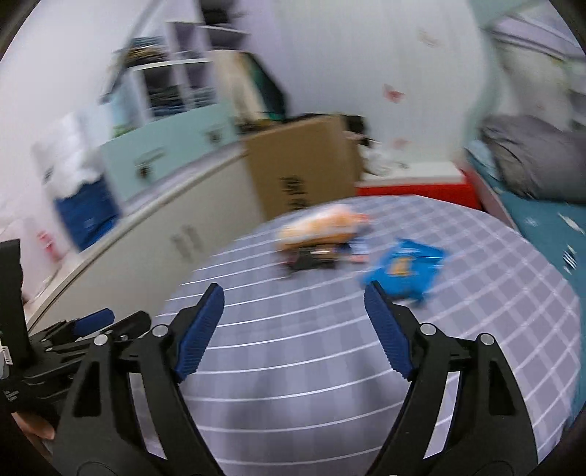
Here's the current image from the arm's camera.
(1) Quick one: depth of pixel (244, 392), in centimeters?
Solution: 16.9
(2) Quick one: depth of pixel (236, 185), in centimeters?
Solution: 105.0
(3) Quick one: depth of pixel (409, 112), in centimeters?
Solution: 120.7
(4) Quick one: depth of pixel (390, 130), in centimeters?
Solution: 133.3
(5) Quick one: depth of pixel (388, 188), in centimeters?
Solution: 121.4
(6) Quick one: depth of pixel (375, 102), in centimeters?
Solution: 126.4
